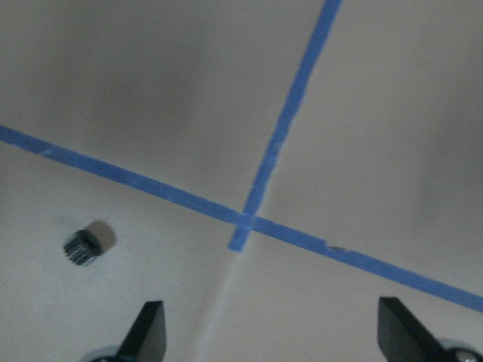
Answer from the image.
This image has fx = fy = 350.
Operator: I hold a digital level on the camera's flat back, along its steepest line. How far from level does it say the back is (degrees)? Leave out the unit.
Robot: 7
